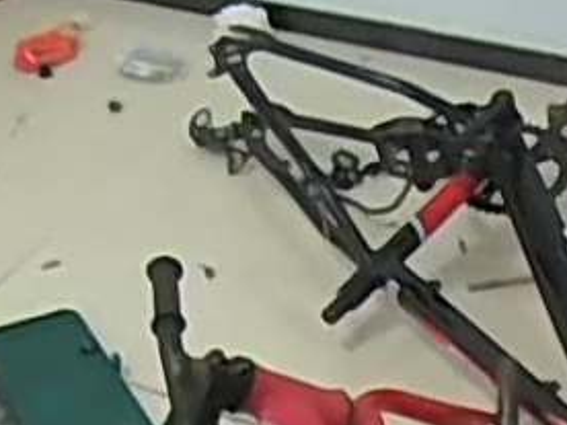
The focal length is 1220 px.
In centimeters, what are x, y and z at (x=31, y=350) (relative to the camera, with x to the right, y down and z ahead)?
(-28.2, 15.4, 139.1)

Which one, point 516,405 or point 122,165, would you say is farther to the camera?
point 122,165

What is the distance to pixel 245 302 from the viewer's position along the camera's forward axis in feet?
4.968

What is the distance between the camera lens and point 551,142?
62.52 inches

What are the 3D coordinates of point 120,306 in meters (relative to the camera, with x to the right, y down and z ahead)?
(-0.208, 0.120, 1.576)

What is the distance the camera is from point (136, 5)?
2.011 meters

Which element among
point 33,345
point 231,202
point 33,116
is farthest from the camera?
point 33,116

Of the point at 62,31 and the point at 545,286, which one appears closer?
the point at 545,286

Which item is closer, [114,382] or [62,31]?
[114,382]

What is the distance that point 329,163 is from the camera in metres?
1.659

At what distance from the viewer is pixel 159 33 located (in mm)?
1907

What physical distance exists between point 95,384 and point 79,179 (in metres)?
0.412

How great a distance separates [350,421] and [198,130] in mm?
707

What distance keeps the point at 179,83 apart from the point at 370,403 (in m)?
0.815

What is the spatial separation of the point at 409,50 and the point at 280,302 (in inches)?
20.59

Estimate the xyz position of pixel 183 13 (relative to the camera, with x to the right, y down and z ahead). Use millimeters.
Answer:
(-159, -319, 1952)

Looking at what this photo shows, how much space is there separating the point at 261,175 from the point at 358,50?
29.4 centimetres

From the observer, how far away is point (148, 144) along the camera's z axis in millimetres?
1734

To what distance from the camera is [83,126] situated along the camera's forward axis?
1.763m

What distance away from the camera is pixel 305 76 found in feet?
5.117

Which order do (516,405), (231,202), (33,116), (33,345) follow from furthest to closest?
(33,116)
(231,202)
(33,345)
(516,405)

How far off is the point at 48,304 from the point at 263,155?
353mm

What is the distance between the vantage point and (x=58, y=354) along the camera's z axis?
4.593 ft
